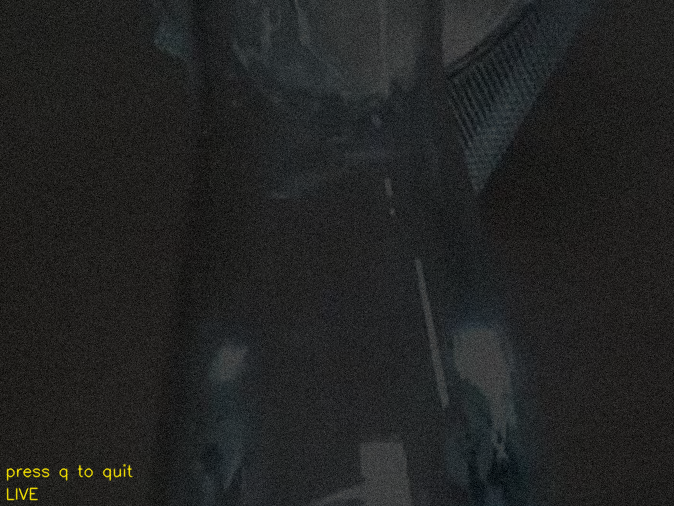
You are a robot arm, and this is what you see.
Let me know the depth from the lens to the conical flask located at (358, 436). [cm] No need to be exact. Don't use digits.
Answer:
Twenty-five centimetres
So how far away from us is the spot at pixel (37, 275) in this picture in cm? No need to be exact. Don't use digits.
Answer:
Forty-four centimetres
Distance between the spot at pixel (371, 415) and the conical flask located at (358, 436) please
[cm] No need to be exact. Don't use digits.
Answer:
One centimetre
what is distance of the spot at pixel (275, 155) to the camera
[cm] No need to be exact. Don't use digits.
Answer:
Twenty-nine centimetres
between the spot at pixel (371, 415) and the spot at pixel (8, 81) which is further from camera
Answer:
The spot at pixel (8, 81)
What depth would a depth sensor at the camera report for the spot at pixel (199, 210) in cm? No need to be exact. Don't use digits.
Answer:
Thirty-six centimetres
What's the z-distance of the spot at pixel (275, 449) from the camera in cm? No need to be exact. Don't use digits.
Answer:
Twenty-four centimetres
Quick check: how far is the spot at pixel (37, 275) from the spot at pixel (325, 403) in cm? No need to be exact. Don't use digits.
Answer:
Twenty-five centimetres
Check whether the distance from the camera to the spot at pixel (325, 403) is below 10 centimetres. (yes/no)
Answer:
No
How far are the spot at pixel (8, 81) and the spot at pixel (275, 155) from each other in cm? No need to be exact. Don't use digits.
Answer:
Twenty centimetres
